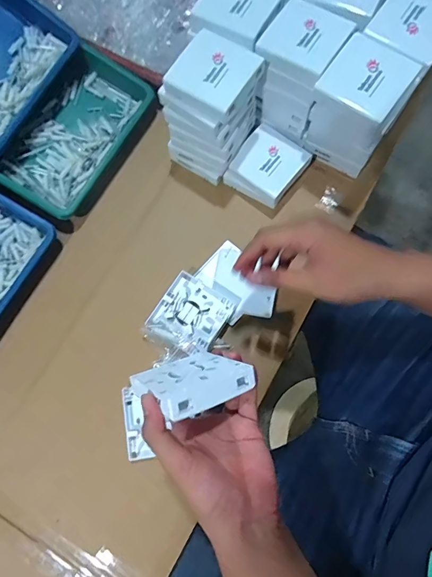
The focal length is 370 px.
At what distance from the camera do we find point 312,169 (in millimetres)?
551

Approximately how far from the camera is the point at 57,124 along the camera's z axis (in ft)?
1.795

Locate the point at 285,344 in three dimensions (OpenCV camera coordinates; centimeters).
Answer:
(9.0, 7.2, 48.4)

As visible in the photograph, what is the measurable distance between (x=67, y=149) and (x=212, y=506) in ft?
1.639

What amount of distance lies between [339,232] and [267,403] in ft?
3.016

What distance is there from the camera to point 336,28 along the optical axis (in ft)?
1.393

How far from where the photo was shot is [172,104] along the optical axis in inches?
17.57

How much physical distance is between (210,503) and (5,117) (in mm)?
544

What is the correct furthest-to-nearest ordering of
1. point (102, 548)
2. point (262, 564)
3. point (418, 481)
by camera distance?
point (102, 548) → point (418, 481) → point (262, 564)

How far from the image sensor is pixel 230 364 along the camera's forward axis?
34.7 centimetres

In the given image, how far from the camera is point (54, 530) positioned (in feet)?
1.480

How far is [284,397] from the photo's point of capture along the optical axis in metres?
1.181

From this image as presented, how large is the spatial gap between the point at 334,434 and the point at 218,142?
1.216 feet

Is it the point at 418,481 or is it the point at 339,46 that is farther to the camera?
the point at 339,46

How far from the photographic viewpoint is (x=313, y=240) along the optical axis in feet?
1.135

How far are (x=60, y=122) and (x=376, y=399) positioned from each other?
568 mm

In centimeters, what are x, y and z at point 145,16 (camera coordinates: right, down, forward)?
(-10.4, -40.2, 55.2)

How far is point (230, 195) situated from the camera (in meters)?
0.546

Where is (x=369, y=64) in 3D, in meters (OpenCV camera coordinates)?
(0.169, -0.245, 0.410)

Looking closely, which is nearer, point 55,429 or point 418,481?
point 418,481

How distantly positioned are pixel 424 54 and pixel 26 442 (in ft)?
2.213

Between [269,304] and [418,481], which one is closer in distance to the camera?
[418,481]

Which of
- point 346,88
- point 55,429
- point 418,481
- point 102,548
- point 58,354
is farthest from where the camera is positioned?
point 58,354
